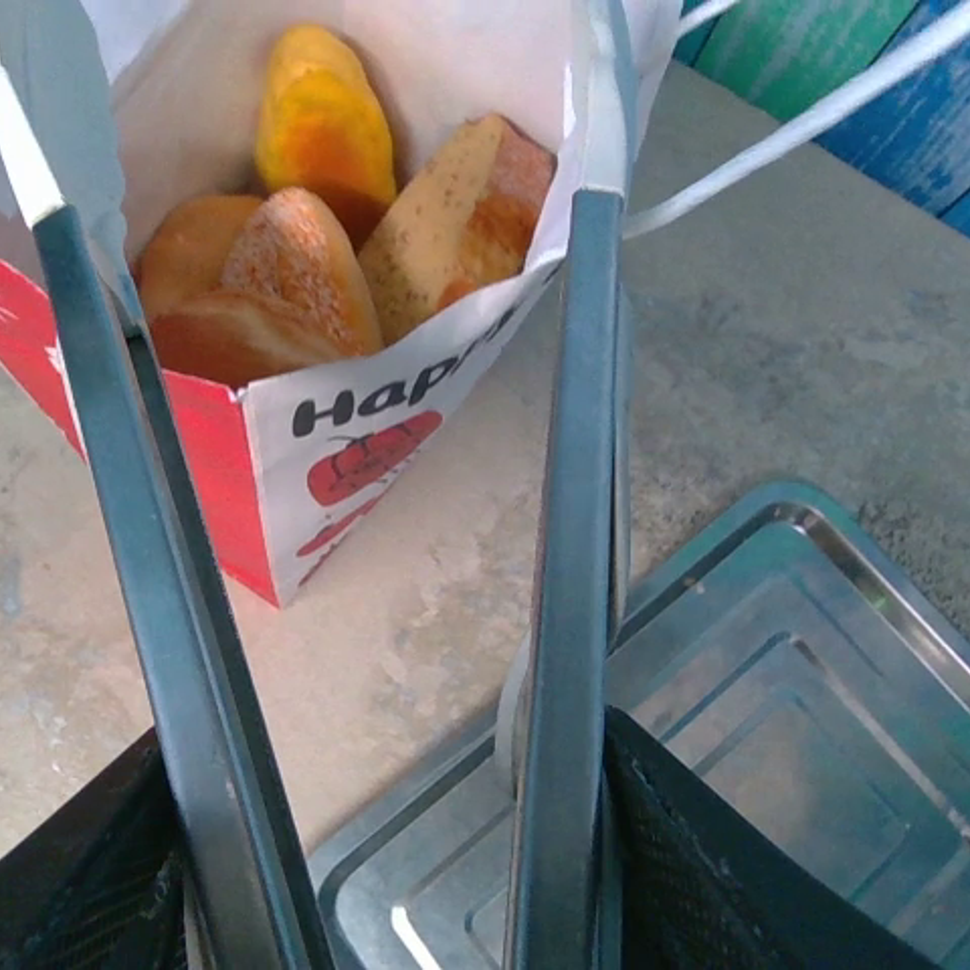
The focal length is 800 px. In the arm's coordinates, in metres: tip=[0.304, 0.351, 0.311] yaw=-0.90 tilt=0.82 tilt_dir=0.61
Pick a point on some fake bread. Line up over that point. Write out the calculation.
Fake bread: pixel (320, 225)
Going straight down, the gripper lands at: (357, 758)
Offset right in the image ~ -0.017 m
Offset up in the image ~ 0.192 m
Image right, in the arm's axes = (cos(yaw), sin(yaw)) = (cos(-0.90), sin(-0.90)) = (0.622, -0.783)
Image up, in the arm's axes = (-sin(yaw), cos(yaw)) = (0.783, 0.622)
Move = offset right * image right + offset up * image up = -0.017 * (0.622, -0.783) + 0.192 * (0.783, 0.622) = (0.140, 0.133) m
Target = tip + move = (0.304, 0.351) + (0.140, 0.133) = (0.444, 0.484) m
Length of the move = sqrt(0.140**2 + 0.133**2) = 0.193 m
Already lined up (within 0.02 m)? 0.193 >= 0.02, so no
